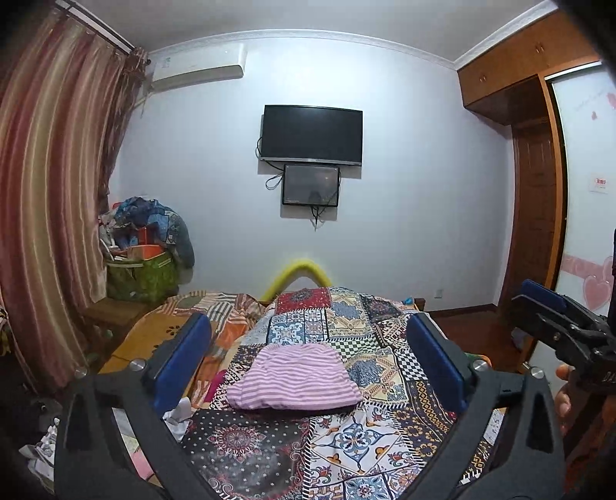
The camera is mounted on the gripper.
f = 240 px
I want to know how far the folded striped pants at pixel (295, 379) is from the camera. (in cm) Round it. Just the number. 51
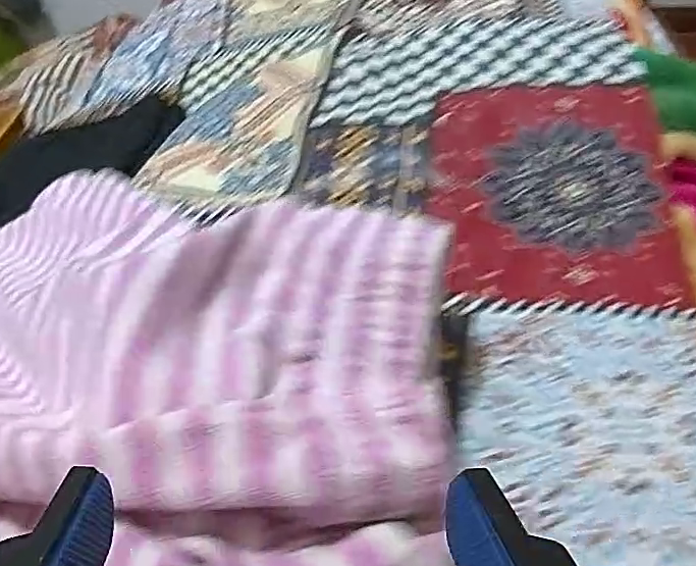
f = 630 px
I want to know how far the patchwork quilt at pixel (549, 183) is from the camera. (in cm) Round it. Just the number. 37
